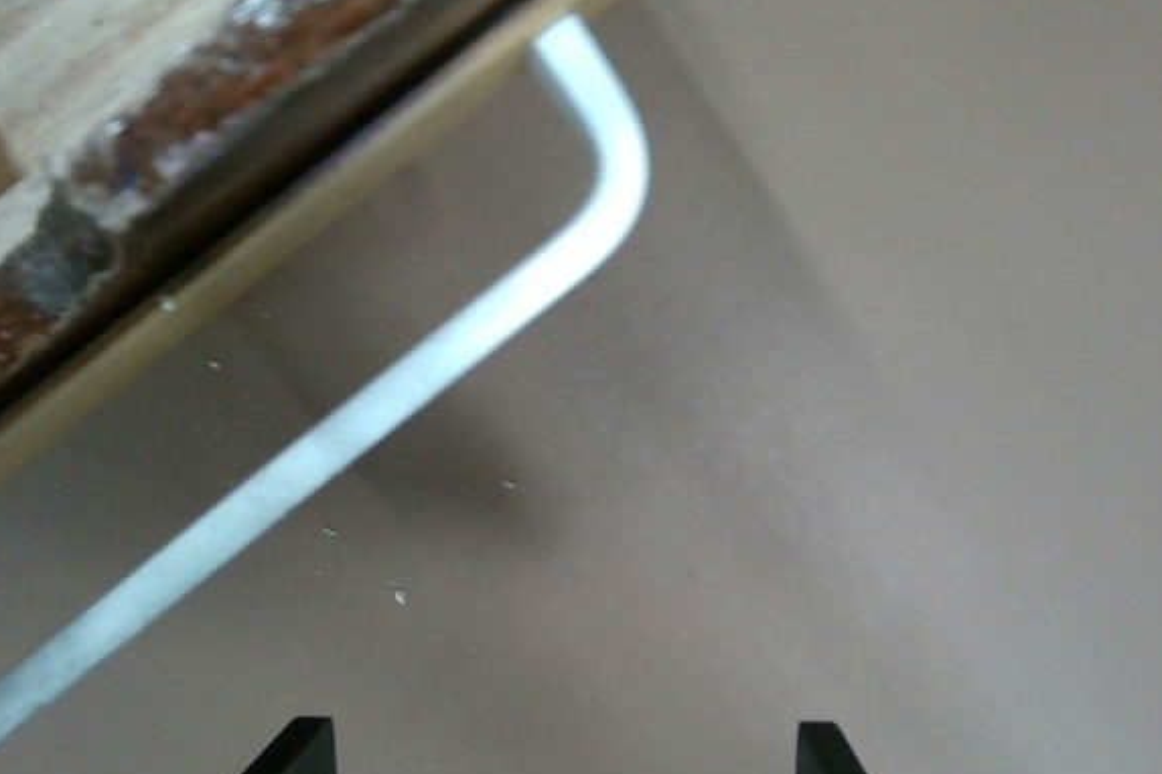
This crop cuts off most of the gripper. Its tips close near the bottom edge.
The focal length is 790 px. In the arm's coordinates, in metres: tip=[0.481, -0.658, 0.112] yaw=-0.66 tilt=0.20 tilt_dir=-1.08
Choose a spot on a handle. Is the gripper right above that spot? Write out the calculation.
Handle: pixel (361, 416)
Where the gripper would land: (523, 593)
Error right in the picture ≈ -0.032 m
Error up in the picture ≈ 0.077 m
Picture right, in the arm's axes = (cos(yaw), sin(yaw)) = (cos(-0.66), sin(-0.66)) = (0.790, -0.613)
Picture up, in the arm's axes = (-sin(yaw), cos(yaw)) = (0.613, 0.790)
Move = error right · picture right + error up · picture up = -0.032 · (0.790, -0.613) + 0.077 · (0.613, 0.790) = (0.022, 0.080) m
New position = tip + move = (0.481, -0.658) + (0.022, 0.080) = (0.503, -0.578) m
Distance to move = √(0.022² + 0.080²) = 0.083 m
Lined up (within 0.02 m)? 0.083 ≥ 0.02, so no
